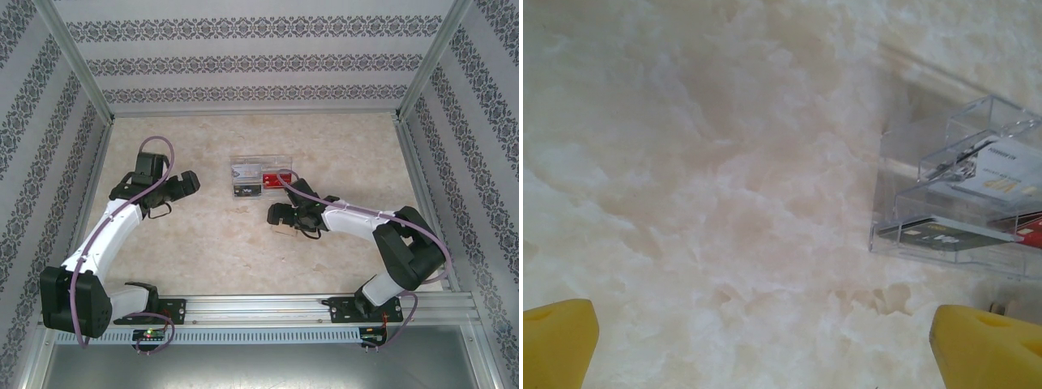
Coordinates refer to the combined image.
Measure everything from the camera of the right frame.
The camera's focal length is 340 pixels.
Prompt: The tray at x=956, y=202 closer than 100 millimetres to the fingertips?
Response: No.

